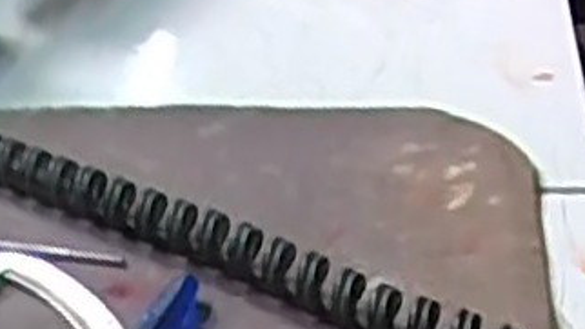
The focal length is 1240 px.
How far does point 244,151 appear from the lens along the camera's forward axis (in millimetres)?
350

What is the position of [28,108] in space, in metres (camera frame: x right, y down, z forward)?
(-0.082, -0.017, 0.382)

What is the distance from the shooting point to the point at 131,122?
1.223ft

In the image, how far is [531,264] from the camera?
1.006ft

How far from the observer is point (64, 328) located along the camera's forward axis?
29.8 cm

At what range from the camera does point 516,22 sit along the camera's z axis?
1.402 ft

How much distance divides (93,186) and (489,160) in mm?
110

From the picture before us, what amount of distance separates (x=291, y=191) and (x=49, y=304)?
73 mm

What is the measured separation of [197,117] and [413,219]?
81 millimetres

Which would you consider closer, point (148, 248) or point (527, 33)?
point (148, 248)

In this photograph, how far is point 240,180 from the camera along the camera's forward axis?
34.7cm

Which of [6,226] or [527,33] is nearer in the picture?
[6,226]

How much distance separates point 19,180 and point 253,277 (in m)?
0.081

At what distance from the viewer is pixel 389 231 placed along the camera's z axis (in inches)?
12.59

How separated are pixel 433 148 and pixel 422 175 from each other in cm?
1.4

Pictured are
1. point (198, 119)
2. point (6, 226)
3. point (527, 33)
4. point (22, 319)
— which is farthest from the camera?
point (527, 33)

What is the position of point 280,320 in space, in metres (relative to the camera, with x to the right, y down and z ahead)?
(-0.003, 0.037, 0.294)

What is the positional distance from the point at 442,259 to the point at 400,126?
60 millimetres

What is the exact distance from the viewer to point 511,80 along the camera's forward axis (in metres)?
0.387

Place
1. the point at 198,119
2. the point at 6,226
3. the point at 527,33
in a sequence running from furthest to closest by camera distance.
the point at 527,33 > the point at 198,119 > the point at 6,226

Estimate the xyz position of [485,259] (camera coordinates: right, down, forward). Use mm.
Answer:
(49, 24, 312)

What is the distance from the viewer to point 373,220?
323 mm

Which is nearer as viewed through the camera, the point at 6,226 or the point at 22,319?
the point at 22,319
